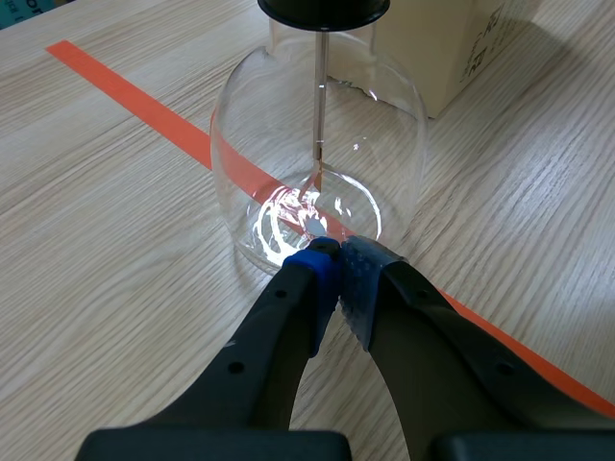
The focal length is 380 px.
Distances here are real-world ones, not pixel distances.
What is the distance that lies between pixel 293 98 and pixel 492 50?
22.1 cm

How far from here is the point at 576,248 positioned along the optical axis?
0.197 metres

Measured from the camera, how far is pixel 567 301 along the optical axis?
7.10 inches

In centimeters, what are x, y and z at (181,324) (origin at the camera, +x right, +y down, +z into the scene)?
(-6.1, 4.0, 17.8)

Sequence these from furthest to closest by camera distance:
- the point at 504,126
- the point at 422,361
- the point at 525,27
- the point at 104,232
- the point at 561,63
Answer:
the point at 525,27, the point at 561,63, the point at 504,126, the point at 104,232, the point at 422,361

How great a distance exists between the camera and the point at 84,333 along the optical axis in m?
0.176

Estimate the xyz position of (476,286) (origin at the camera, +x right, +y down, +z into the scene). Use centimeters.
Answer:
(8.2, 2.4, 18.6)

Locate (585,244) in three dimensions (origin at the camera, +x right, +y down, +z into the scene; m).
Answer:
(0.146, 0.003, 0.198)

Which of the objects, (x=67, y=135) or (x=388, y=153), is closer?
(x=388, y=153)

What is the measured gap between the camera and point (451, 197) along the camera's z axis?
217mm

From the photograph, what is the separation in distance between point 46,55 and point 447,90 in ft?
1.040

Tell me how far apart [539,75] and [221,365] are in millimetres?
319

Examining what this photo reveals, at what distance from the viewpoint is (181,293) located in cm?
18.6

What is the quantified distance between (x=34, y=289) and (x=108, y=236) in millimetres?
43

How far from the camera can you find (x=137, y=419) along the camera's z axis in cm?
15.5

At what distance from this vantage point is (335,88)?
0.123 m

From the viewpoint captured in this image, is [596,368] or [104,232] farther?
[104,232]

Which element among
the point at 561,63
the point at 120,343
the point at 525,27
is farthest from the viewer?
the point at 525,27

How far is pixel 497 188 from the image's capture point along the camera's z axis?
0.220m

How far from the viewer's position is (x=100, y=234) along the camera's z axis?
206mm

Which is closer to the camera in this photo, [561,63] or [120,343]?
[120,343]

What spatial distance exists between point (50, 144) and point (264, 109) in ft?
0.639

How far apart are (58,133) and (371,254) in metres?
0.250
